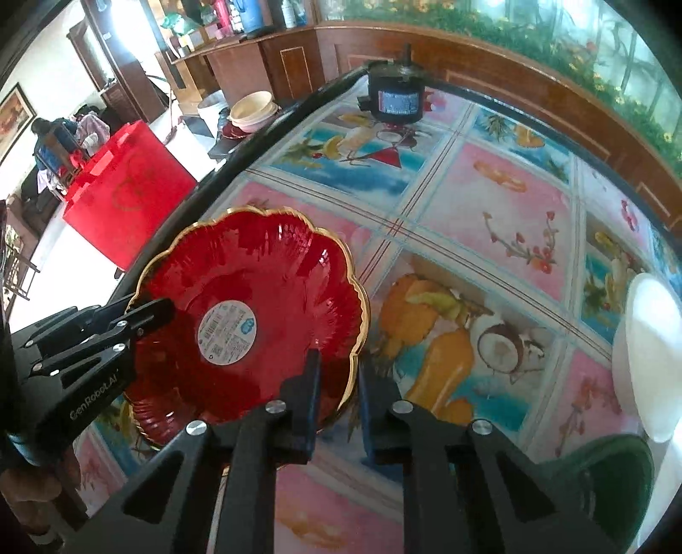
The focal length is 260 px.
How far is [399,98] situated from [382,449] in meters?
0.271

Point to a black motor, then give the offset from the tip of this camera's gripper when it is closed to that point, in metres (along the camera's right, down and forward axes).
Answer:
(397, 100), offset (0.056, -0.219, 0.074)

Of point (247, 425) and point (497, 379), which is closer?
point (247, 425)

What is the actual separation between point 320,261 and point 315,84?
1.205 m

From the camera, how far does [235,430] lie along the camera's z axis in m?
0.069

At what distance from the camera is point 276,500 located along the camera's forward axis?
113 mm

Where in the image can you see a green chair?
(610, 473)

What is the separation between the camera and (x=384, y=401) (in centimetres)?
8.2

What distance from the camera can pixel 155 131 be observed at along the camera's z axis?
1.892 meters

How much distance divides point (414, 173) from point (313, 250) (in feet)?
0.378

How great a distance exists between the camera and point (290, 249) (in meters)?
0.153

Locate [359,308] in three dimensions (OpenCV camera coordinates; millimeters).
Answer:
(10, 9, 121)

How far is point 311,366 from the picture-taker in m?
0.098

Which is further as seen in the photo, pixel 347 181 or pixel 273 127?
pixel 273 127

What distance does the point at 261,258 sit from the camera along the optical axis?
0.524ft

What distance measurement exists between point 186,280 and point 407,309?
147mm

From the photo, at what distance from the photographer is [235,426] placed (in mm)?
71

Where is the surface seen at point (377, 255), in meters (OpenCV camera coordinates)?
(0.025, -0.022, 0.167)

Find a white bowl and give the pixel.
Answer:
[652, 354]

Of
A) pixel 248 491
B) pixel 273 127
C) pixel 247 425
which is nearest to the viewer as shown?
pixel 248 491
